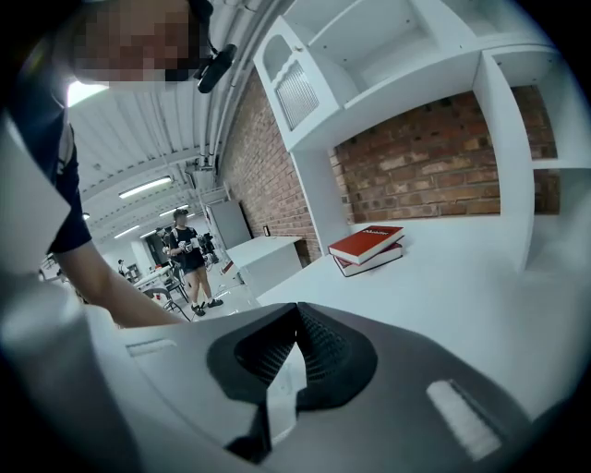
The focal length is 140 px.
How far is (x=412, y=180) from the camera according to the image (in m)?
0.462

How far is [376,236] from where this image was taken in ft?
1.471

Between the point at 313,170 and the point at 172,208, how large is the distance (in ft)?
16.745

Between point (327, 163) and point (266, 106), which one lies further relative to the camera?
point (266, 106)

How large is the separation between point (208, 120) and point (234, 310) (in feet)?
8.702

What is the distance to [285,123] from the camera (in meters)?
0.475

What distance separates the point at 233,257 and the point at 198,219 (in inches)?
144.65

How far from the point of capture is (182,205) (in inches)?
143.41

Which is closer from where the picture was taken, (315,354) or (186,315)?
(315,354)

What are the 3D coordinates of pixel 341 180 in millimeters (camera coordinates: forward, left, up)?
(741, -246, 304)

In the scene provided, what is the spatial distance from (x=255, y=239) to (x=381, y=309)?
1.884 m

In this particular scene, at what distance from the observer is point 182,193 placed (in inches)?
130.39

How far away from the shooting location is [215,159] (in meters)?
2.440

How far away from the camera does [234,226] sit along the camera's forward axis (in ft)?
7.294

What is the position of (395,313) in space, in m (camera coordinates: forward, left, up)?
(0.237, -0.210, -0.171)

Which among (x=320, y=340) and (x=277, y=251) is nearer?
(x=320, y=340)

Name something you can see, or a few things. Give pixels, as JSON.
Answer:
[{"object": "person", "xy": [190, 258]}]

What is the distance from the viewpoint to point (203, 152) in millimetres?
1886
